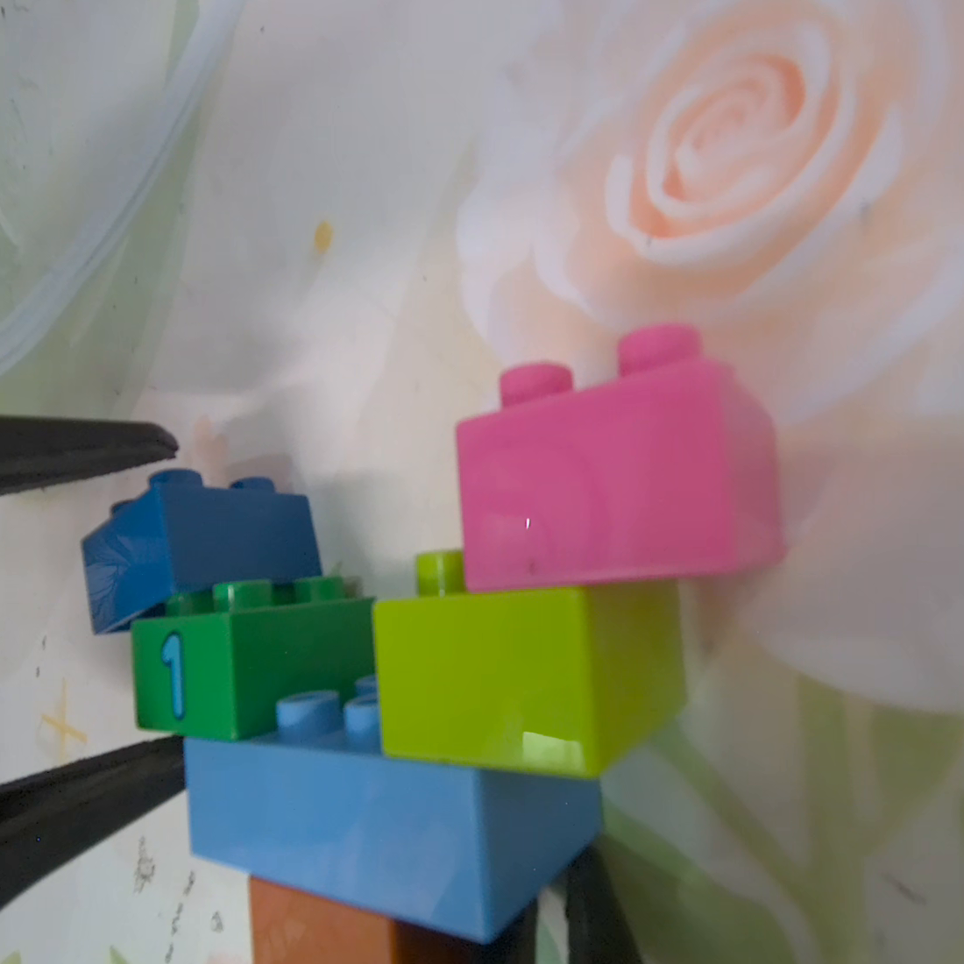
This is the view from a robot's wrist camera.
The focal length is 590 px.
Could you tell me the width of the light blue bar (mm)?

21 mm.

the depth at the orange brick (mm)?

86 mm.

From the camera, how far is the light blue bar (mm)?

79 mm.

